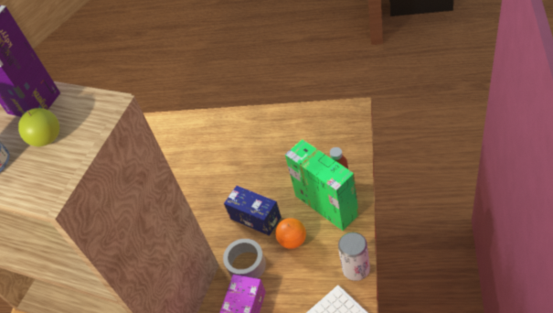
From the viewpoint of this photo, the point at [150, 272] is 1.25 metres away.
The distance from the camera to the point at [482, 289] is 2.14 metres.
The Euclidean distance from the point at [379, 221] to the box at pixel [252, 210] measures 0.96 metres.
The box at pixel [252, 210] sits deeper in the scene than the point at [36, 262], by 0.29 metres.
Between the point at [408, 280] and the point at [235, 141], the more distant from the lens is the point at [408, 280].
